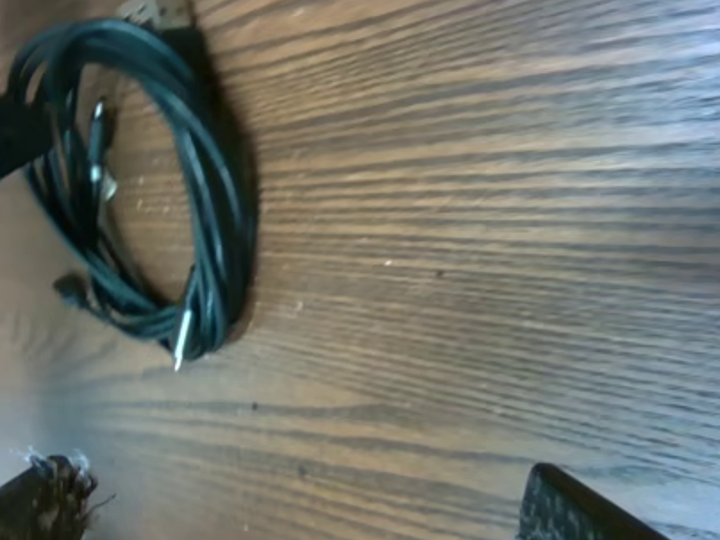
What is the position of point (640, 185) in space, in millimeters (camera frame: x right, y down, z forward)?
(58, -18, 125)

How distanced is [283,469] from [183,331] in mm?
68

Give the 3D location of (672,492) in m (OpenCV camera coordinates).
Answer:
(0.071, 0.051, 0.137)

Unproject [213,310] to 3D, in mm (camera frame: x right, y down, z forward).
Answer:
(-53, 15, 206)

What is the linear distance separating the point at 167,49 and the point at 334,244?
0.086 m

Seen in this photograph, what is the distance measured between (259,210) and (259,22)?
0.196 feet

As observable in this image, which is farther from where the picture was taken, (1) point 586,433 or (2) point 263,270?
(2) point 263,270

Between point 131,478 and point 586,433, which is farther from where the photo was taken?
point 131,478

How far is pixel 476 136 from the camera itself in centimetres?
14.4

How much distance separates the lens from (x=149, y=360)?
27.8 cm

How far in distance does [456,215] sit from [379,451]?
0.086 metres

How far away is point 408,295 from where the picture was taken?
0.169 metres

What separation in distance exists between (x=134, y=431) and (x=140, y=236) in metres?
0.121

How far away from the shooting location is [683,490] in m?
0.135

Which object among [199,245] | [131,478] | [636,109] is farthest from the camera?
[131,478]

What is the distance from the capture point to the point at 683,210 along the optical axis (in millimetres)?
121

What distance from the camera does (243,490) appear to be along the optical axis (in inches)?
9.92

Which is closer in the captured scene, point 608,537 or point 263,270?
point 608,537

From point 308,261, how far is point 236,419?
0.090 m

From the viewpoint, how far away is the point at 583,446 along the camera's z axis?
0.484ft

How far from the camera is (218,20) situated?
7.41 inches

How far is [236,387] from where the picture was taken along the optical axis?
235mm

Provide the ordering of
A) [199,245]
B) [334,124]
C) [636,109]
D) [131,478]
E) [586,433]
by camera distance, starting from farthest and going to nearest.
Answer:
[131,478], [199,245], [334,124], [586,433], [636,109]
